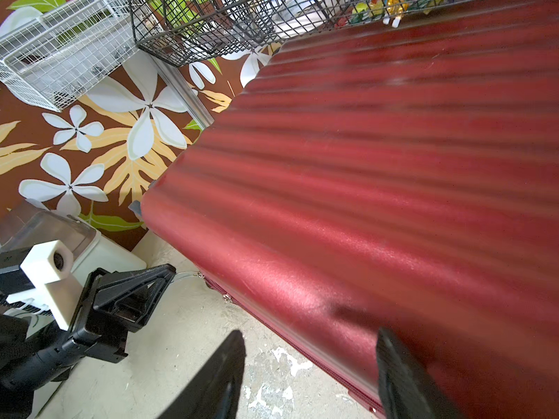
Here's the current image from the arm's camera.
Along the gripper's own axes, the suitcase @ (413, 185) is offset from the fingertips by 5.3 centimetres to the right, 4.3 centimetres up and 5.4 centimetres forward.
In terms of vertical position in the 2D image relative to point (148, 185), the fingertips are further down.
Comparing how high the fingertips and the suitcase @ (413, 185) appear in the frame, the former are lower.
